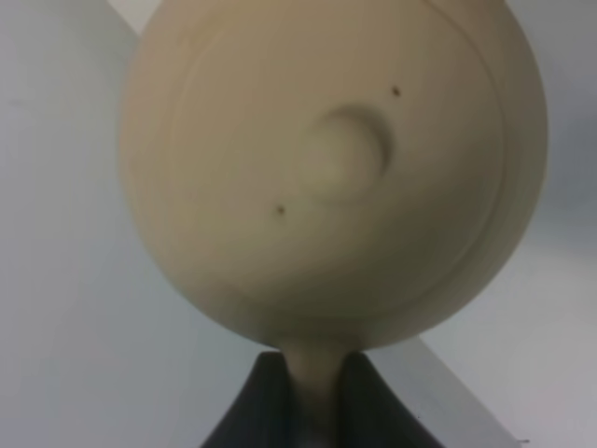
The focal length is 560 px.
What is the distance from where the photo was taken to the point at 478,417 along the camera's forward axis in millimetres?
276

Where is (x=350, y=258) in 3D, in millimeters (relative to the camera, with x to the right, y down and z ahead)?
(8, 5, 102)

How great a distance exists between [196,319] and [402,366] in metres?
0.107

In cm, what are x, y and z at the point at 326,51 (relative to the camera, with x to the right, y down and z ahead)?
(0.4, -2.9, 9.3)

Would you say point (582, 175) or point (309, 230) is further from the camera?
point (582, 175)

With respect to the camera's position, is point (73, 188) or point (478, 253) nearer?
point (478, 253)

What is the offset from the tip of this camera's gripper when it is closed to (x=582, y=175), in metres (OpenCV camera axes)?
(0.086, -0.047, 0.060)

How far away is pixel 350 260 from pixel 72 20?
0.860 ft

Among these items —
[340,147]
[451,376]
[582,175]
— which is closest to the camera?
[340,147]

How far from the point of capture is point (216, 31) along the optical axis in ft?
0.308

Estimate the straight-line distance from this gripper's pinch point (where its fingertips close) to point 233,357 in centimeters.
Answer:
17.4

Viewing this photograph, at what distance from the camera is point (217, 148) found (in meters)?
0.097

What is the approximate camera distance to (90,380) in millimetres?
289

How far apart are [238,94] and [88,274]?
0.225 m

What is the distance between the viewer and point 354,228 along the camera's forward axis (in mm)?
100

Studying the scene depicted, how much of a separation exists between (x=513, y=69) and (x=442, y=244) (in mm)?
33

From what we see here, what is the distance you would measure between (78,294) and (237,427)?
0.750 feet

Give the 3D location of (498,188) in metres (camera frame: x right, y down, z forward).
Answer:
(0.035, -0.007, 0.103)

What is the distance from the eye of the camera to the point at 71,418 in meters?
0.287

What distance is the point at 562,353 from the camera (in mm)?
233

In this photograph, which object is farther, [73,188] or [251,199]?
[73,188]

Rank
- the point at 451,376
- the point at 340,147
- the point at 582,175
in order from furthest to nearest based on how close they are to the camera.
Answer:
the point at 451,376, the point at 582,175, the point at 340,147

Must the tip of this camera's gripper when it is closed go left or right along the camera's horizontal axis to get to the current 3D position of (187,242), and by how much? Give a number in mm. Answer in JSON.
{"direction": "left", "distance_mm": 25}

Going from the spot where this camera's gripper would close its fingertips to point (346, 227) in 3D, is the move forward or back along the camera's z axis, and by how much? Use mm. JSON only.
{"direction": "back", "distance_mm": 24}

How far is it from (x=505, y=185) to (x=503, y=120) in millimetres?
12

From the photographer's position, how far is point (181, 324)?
291 millimetres

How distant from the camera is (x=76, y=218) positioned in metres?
0.294
